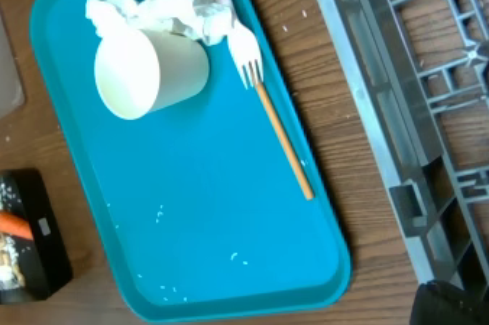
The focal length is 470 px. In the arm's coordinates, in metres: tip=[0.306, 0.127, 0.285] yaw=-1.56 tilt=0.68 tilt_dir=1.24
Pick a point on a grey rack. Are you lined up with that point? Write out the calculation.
Grey rack: at (433, 226)
Going straight down, the gripper lands at: (449, 113)
Gap right in the image ≈ 0.009 m (as if seen from straight overhead; perspective puts the point's pixel left of the landing spot)
Gap up in the image ≈ -0.055 m
Image right, in the arm's axes = (cos(yaw), sin(yaw)) = (cos(-1.56), sin(-1.56)) = (0.011, -1.000)
Image up, in the arm's axes = (-sin(yaw), cos(yaw)) = (1.000, 0.011)
Move = gap right × image right + gap up × image up = 0.009 × (0.011, -1.000) + (-0.055) × (1.000, 0.011) = (-0.055, -0.010) m
Target = tip + move = (0.306, 0.127) + (-0.055, -0.010) = (0.251, 0.117) m
Distance to move = √((-0.055)² + (-0.010)²) = 0.056 m
Lined up (within 0.02 m)? 0.056 ≥ 0.02, so no
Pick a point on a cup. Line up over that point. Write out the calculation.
Cup: at (149, 62)
Going straight down, the gripper lands at: (449, 113)
Gap right in the image ≈ -0.203 m
Gap up in the image ≈ 0.028 m
Image right, in the arm's axes = (cos(yaw), sin(yaw)) = (cos(-1.56), sin(-1.56)) = (0.011, -1.000)
Image up, in the arm's axes = (-sin(yaw), cos(yaw)) = (1.000, 0.011)
Move = gap right × image right + gap up × image up = -0.203 × (0.011, -1.000) + 0.028 × (1.000, 0.011) = (0.026, 0.203) m
Target = tip + move = (0.306, 0.127) + (0.026, 0.203) = (0.332, 0.330) m
Distance to move = √(0.026² + 0.203²) = 0.205 m
Lined up to begin with (within 0.02 m)? 0.205 ≥ 0.02, so no
